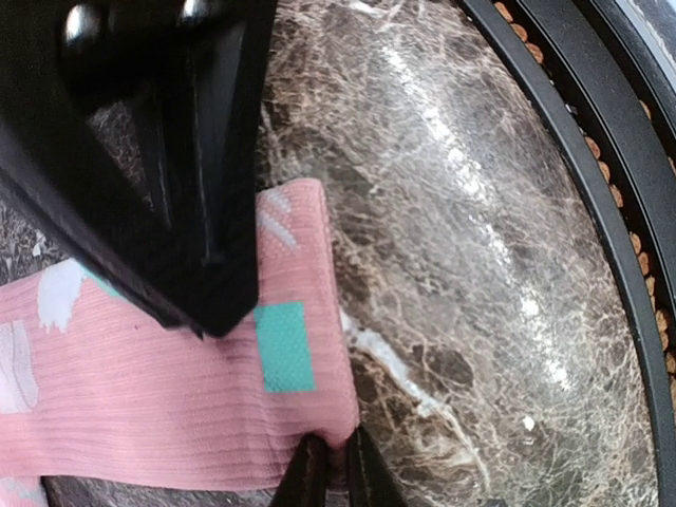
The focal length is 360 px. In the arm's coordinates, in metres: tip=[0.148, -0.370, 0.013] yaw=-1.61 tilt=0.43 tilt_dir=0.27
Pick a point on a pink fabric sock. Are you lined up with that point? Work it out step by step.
Pink fabric sock: at (111, 396)
Spot straight below the gripper: (337, 446)
Error right in the image ~ -0.077 m
Error up in the image ~ 0.007 m
Image right, in the arm's axes = (cos(yaw), sin(yaw)) = (cos(-1.61), sin(-1.61)) = (-0.039, -0.999)
Image up, in the arm's axes = (-sin(yaw), cos(yaw)) = (0.999, -0.039)
Move = error right * image right + error up * image up = -0.077 * (-0.039, -0.999) + 0.007 * (0.999, -0.039) = (0.010, 0.077) m
New position = tip + move = (0.148, -0.370) + (0.010, 0.077) = (0.158, -0.293) m
Length of the move = sqrt(0.010**2 + 0.077**2) = 0.078 m
Lined up (within 0.02 m)? 0.078 >= 0.02, so no
